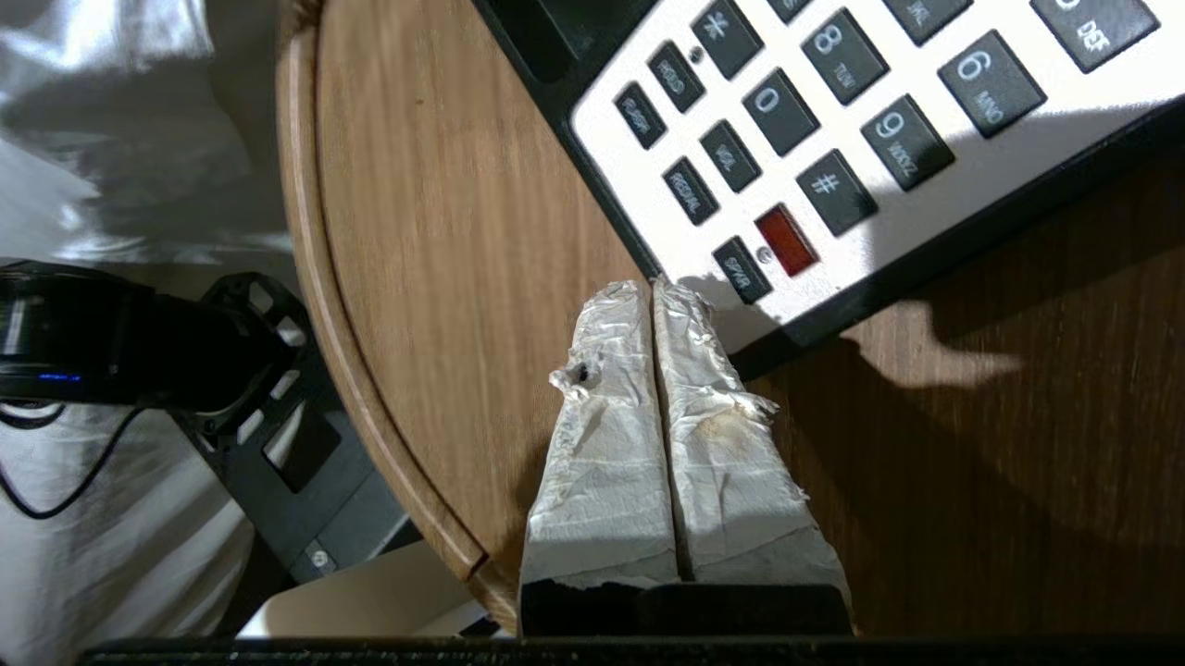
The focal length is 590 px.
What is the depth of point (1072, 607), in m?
0.142
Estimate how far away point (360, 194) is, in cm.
25.4
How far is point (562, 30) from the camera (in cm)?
15.9
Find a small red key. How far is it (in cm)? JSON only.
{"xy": [785, 234], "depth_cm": 12.6}
